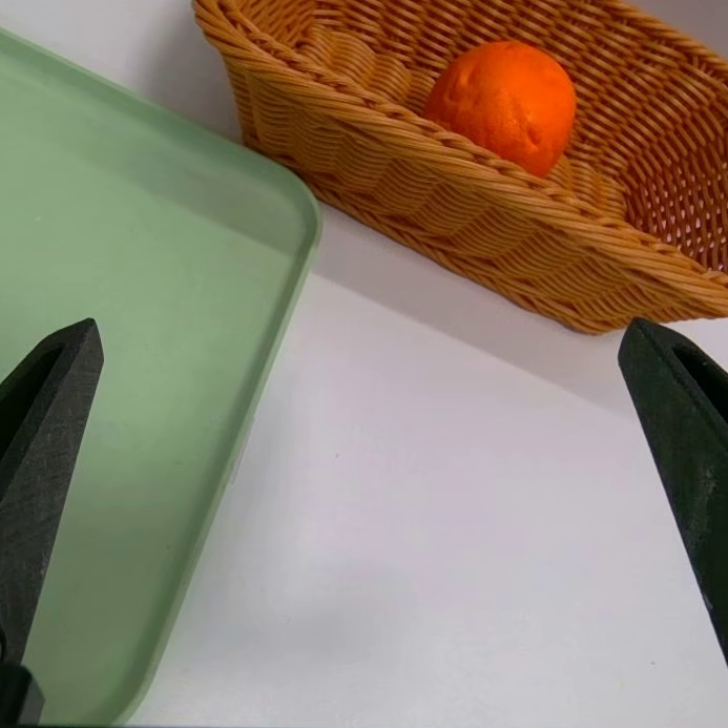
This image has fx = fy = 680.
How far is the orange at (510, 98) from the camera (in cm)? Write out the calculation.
Actual size ≈ 6.5 cm
Endpoints: (449, 66), (571, 130)
Size in the image = sqrt((571 - 449)^2 + (130 - 66)^2) = 138 px
Distance from the camera = focal length * actual size / size in the image = 680 * 6.5 / 138 = 32.0 cm
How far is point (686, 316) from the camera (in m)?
0.31
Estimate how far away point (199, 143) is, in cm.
33.2
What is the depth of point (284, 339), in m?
0.30
